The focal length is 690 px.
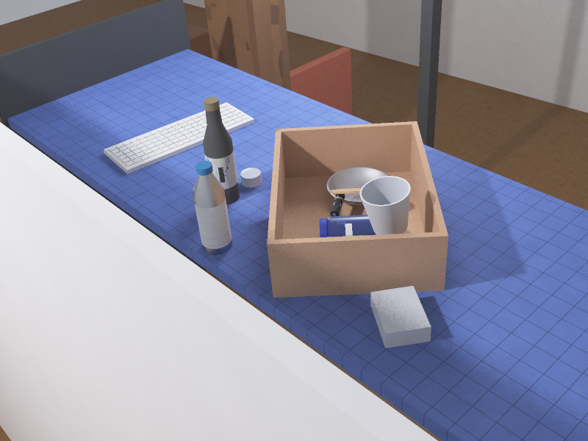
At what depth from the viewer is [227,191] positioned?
1446 mm

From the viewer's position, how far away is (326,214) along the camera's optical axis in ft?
4.615

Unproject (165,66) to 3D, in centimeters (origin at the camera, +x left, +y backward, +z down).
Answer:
(39.0, -209.4, -46.9)

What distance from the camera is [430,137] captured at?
8.515 feet

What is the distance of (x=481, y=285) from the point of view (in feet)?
3.956

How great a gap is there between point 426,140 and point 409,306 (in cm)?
155.8

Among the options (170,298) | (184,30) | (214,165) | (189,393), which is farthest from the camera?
(184,30)

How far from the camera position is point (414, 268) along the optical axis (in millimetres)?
1174

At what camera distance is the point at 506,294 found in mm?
1183

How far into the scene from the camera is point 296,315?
117.7 cm

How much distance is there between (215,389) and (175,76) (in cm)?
164.8

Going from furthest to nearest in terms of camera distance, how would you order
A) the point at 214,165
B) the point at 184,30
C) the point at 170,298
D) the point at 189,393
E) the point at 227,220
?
the point at 184,30 → the point at 214,165 → the point at 227,220 → the point at 189,393 → the point at 170,298

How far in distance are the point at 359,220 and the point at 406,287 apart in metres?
0.168

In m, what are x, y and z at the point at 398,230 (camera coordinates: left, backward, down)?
(-0.184, -1.210, 0.017)

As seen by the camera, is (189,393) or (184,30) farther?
(184,30)

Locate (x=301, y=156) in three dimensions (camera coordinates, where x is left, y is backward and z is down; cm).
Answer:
(-1.7, -149.7, -13.8)

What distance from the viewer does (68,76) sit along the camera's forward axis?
6.411 ft

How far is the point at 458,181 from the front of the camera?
1474mm

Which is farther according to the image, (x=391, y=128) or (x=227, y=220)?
(x=391, y=128)

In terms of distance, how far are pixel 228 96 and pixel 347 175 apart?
21.89 inches

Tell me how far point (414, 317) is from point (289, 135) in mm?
534

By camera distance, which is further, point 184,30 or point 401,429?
point 184,30

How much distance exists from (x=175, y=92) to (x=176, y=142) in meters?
0.318
